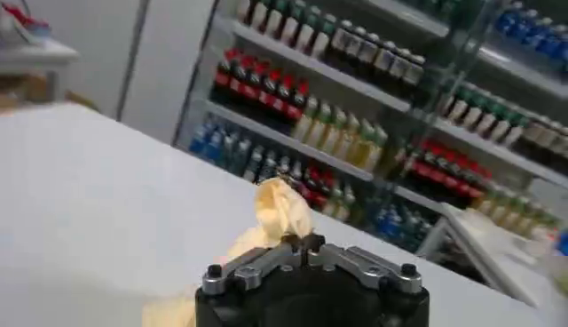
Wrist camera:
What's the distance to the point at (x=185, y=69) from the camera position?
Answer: I'd say 191.8 cm.
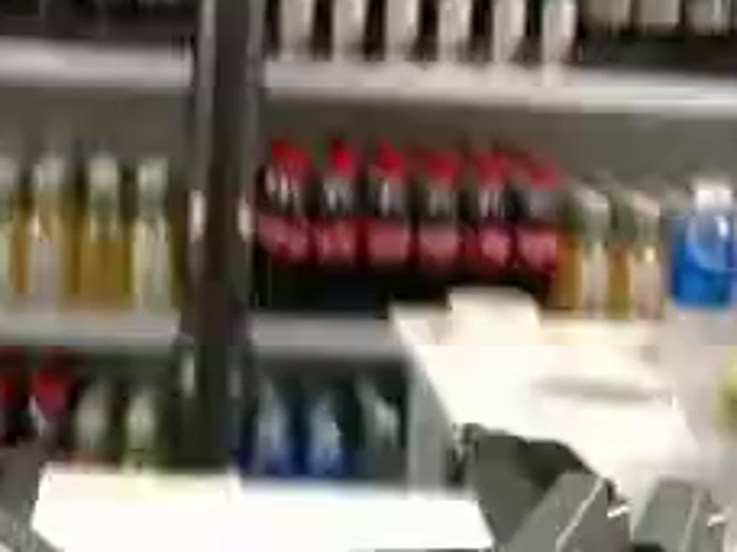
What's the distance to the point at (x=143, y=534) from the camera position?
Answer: I'd say 46.8 cm.
